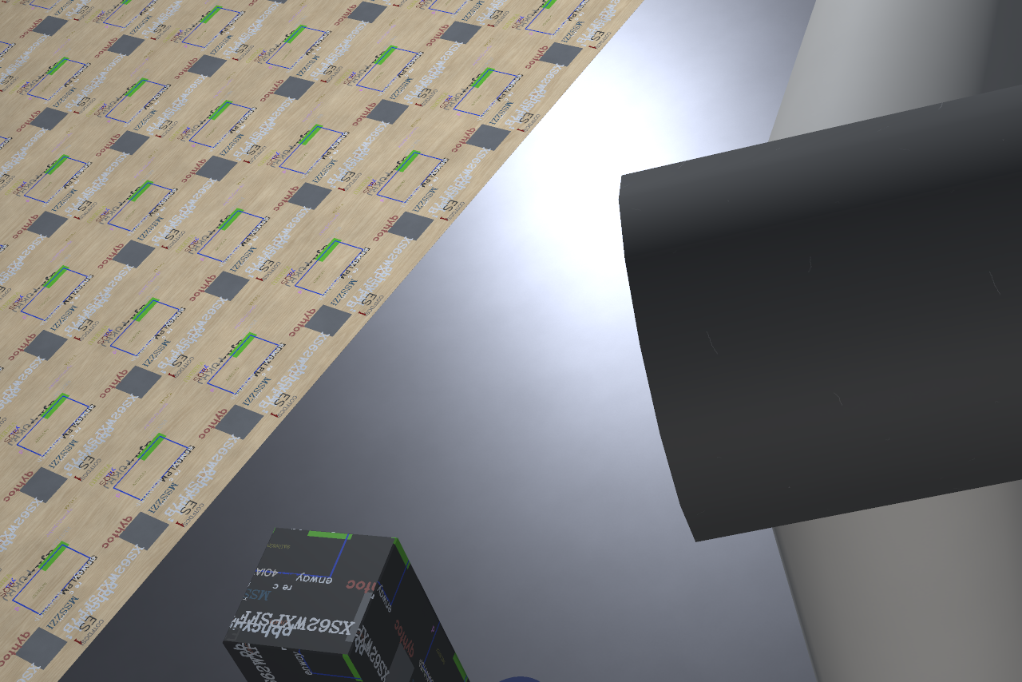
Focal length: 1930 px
Identify whichever of the point at column 426, row 656 and the point at column 730, row 255 lies farther from the camera.
the point at column 426, row 656
depth check: the point at column 446, row 680 vs the point at column 846, row 237, which is farther
the point at column 446, row 680
Tell me the distance from the viewpoint to the point at column 509, row 25. [millimetres]
about 2953 mm
Of the point at column 741, row 177 and the point at column 458, row 663, which lies nearer to the camera?
the point at column 741, row 177
I need the actual distance from the point at column 741, row 177 to the point at column 458, row 663, not the on-screen one. [millimetres]
about 543 mm
